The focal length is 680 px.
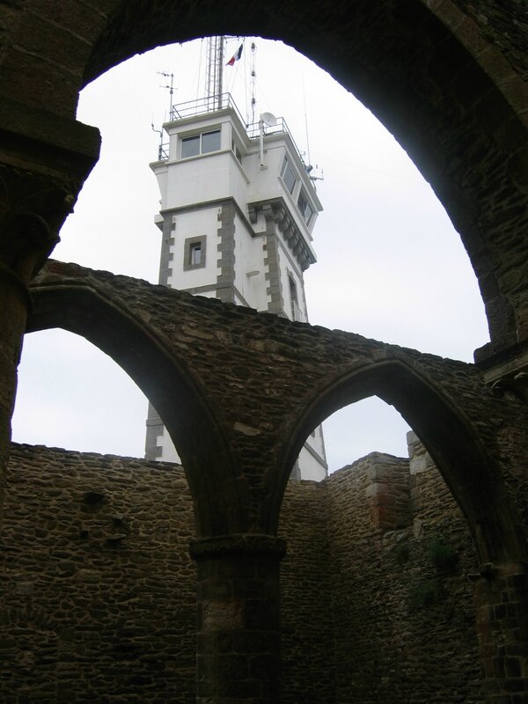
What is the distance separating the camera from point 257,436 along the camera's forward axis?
657 cm

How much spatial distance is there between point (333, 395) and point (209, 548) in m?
2.20

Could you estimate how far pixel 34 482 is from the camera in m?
9.13

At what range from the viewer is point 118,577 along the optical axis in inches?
367

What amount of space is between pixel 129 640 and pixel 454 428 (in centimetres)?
511

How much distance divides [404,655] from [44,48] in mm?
9453

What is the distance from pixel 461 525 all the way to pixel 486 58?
6.36 m

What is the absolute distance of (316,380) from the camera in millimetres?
7207

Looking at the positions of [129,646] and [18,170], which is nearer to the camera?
[18,170]

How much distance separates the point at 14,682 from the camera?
8133 millimetres

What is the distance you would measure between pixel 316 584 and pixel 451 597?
2.81 metres

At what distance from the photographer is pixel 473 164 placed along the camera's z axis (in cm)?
493

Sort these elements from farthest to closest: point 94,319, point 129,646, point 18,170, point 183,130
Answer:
point 183,130 > point 129,646 > point 94,319 > point 18,170

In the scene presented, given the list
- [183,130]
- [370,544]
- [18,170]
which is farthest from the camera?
[183,130]

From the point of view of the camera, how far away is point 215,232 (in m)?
20.6

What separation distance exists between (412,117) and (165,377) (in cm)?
320

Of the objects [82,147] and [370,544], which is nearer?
[82,147]

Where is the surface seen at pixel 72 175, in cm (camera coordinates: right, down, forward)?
(-63, -58, 226)

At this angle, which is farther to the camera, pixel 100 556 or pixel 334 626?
pixel 334 626

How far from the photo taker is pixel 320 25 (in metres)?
4.99

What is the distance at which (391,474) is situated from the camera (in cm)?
1095

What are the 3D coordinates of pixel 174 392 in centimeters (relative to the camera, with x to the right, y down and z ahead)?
(-85, 38, 654)

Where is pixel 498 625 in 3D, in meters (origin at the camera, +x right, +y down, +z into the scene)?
(2.37, 2.76, 6.91)
